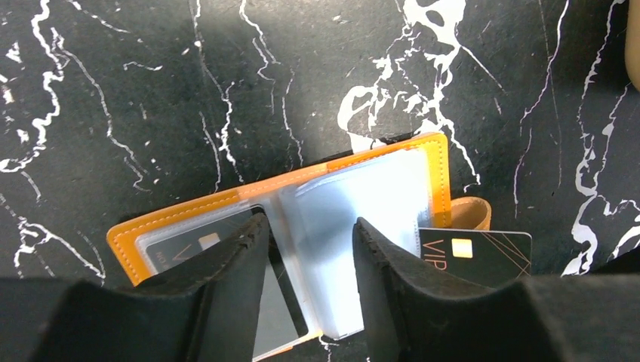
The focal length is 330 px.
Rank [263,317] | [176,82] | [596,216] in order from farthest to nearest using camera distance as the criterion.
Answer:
[596,216] > [263,317] > [176,82]

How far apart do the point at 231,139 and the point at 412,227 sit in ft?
0.318

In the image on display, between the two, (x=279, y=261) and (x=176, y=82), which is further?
(x=279, y=261)

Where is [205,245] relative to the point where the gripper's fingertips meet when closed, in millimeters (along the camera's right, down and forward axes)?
(-47, 10, 0)

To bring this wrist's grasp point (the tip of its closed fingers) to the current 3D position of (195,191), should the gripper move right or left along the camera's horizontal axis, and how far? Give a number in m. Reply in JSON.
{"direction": "left", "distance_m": 0.050}

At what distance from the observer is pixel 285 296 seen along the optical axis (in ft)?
0.548

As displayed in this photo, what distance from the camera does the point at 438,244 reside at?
158mm

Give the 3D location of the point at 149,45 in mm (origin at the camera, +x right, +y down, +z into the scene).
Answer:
(-60, -51, 119)

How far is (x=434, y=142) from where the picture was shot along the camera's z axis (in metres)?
0.156

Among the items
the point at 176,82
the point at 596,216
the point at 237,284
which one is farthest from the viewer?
the point at 596,216

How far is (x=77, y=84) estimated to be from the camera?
0.389 feet

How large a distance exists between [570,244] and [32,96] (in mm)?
295

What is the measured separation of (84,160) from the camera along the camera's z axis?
0.130 m

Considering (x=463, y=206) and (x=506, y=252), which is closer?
(x=506, y=252)

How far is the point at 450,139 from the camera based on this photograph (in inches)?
6.32

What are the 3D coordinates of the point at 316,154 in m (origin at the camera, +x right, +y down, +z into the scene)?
(0.001, -0.014, 0.149)

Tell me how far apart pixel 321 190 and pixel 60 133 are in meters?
0.106

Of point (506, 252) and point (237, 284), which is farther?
point (506, 252)

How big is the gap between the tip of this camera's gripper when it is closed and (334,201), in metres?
0.015

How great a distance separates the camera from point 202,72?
4.95 inches

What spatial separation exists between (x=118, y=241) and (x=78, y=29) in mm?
84

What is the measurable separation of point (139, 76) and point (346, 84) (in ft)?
0.267

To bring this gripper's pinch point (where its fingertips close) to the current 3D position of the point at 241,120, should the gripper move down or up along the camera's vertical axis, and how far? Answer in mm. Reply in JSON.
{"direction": "up", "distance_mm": 44}

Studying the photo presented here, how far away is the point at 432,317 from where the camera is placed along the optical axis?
0.058 metres

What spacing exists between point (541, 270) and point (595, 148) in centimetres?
8.5

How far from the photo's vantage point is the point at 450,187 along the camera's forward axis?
172 mm

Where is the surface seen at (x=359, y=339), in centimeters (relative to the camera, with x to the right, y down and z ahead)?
(2.9, 9.8, 20.4)
